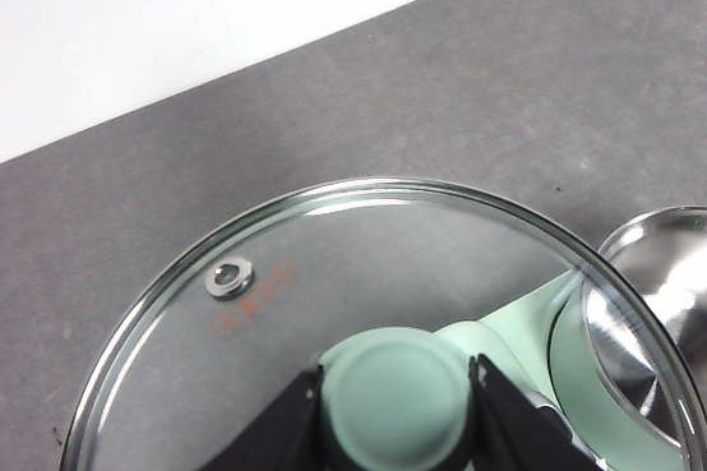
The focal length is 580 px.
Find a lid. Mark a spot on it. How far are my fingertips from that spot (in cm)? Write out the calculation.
Where the fingertips would meet: at (402, 378), depth ≈ 12.3 cm
Lid: at (304, 296), depth ≈ 16.6 cm
Ahead = object depth - fingertip depth = 16.6 - 12.3 = 4.3 cm
Right of the fingertips ≈ -2.8 cm
Down from the fingertips ≈ -1.3 cm
Distance = sqrt(ahead^2 + right^2 + down^2) = sqrt(4.3^2 + (-2.8)^2 + (-1.3)^2) = 5.3 cm
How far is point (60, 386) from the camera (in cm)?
44.3
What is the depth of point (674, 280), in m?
0.397
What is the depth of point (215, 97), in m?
0.591
